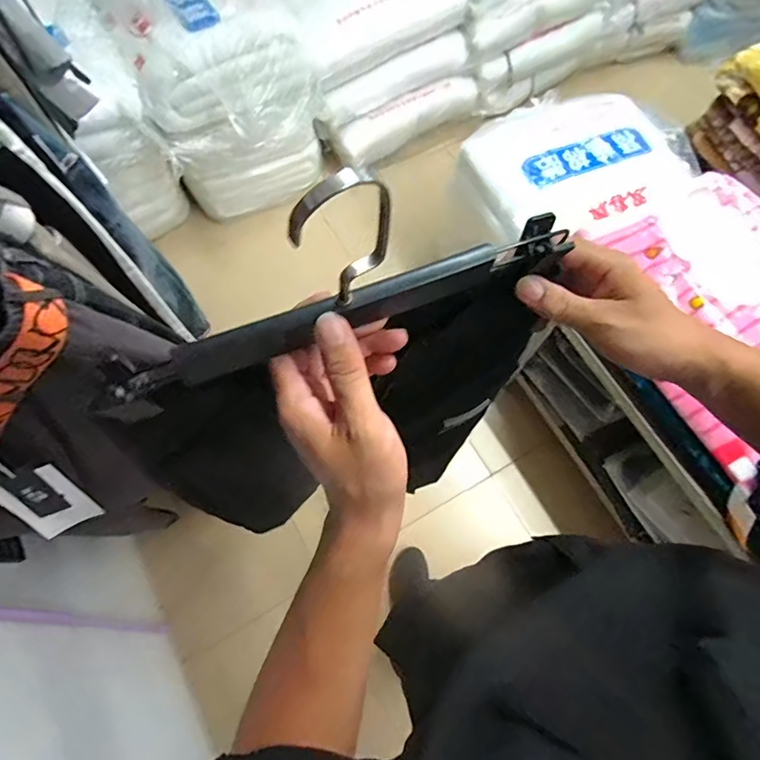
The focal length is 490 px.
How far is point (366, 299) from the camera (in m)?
0.25
